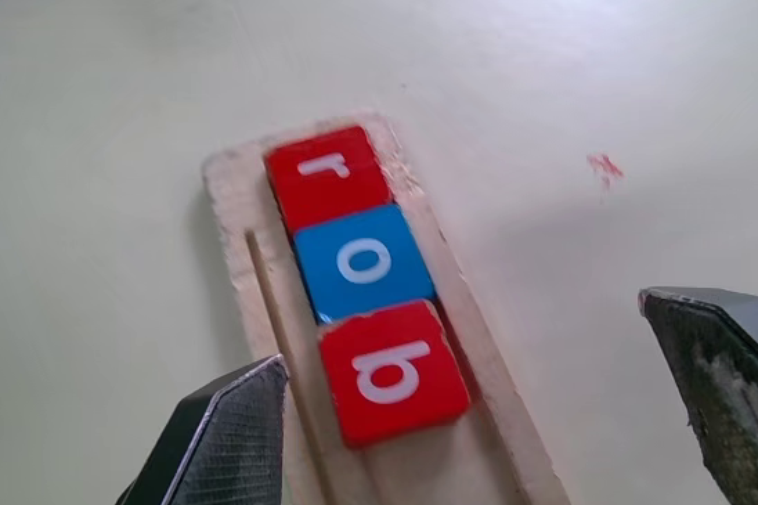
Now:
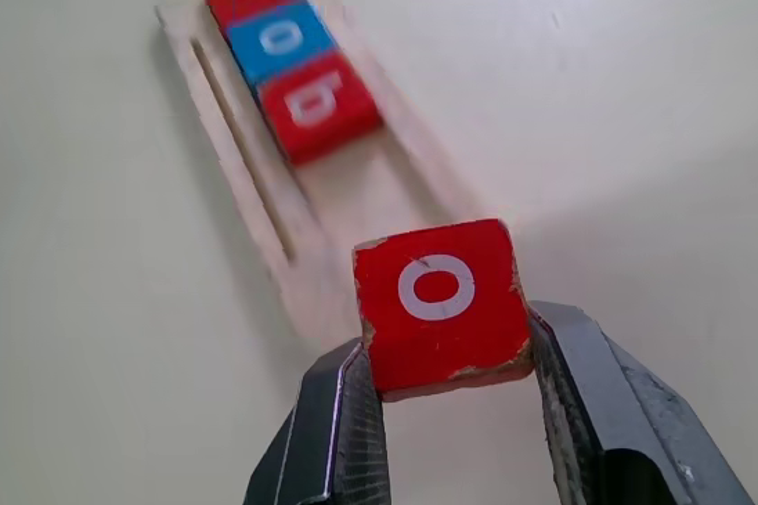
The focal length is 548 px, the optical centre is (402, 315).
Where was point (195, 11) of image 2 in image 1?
[253, 190]
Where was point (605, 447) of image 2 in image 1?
on the gripper
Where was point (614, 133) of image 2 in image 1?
hidden
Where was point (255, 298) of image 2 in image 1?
out of view
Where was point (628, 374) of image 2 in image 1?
on the gripper
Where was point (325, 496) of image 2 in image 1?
on the gripper
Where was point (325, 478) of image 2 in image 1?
on the gripper
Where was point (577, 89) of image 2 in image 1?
hidden
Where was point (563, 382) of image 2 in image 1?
on the gripper
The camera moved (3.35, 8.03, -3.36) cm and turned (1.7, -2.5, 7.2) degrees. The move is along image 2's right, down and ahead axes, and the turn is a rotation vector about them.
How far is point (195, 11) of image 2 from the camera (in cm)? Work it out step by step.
Same point in image 1: (253, 190)
Lens distortion: small
With the camera's turn undone = (253, 190) rotated by (-1.7, 2.5, -7.2) degrees = (266, 226)
Disparity in y = 226 - 11 = 215 px
Pixels from centre = 226 - 315 = -89 px
Depth = (focal length * move down - pixels from centre * move ahead) / disparity = (548 * 8.03 - (-89) * (-3.36)) / 215 = (4400.44 - 299.04) / 215 = 4101.4 / 215 = 19.1 cm
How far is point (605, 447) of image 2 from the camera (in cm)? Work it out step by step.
Same point in image 1: it moves with the camera, so can't triangulate
Estimated depth ≈ 6.2 cm
